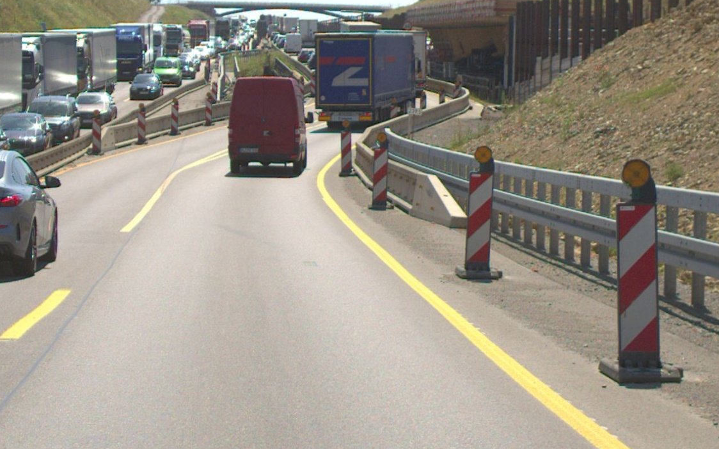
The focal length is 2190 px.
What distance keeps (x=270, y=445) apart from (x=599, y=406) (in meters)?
2.89

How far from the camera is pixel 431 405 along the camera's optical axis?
13600 millimetres

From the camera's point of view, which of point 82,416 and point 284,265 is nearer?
point 82,416

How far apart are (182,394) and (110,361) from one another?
1.96 meters

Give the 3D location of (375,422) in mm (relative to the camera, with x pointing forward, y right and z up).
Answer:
(12668, 90, -1132)

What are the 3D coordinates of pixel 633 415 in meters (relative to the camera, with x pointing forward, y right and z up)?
(13.29, 1.65, -1.14)

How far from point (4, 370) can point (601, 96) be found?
4935cm

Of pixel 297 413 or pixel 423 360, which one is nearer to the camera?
pixel 297 413

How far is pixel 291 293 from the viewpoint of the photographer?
22766mm

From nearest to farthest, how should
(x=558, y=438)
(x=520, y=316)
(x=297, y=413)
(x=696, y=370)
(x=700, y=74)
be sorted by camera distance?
1. (x=558, y=438)
2. (x=297, y=413)
3. (x=696, y=370)
4. (x=520, y=316)
5. (x=700, y=74)

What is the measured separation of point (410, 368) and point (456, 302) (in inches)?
233

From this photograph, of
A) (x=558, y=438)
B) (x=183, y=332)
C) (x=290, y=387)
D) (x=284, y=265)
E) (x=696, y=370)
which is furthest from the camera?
(x=284, y=265)

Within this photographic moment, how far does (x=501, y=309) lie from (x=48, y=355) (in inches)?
235

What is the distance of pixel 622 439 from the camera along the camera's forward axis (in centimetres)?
1214

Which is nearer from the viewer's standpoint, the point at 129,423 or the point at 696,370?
the point at 129,423

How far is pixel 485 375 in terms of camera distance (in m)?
15.3

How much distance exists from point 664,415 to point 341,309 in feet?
24.6

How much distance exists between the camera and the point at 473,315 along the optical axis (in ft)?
65.7

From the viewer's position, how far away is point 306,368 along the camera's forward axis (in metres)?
15.5

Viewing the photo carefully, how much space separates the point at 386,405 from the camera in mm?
13452

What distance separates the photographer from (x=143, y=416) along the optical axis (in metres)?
12.8

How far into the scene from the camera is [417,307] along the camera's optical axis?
2093cm

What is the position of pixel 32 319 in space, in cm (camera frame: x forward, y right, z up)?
(1921, -287, -83)
